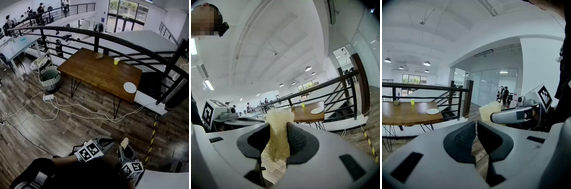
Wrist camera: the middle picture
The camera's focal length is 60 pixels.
Relative to the camera, is the surface at <274, 56> farther off than the surface at <241, 53>? Write 1 for yes and 0 for no.
Answer: 1
Relative to the camera, is the surface at <288, 47> farther off than the surface at <261, 49>? Write 1 for yes and 0 for no.
Answer: 1
Relative to the camera, is the surface at <295, 106> farther off than the surface at <234, 74>? Write 1 for yes and 0 for no.
Answer: 0
Looking at this photo, what's the depth of the surface at <309, 90>?
Answer: 1.15 metres
Measure how far the surface at <288, 47> and the surface at <309, 90> are from each other.
Answer: 3.32 metres
Report the point-to-point distance between the surface at <274, 56> and the surface at <241, 53>.
Answer: 2.02 metres
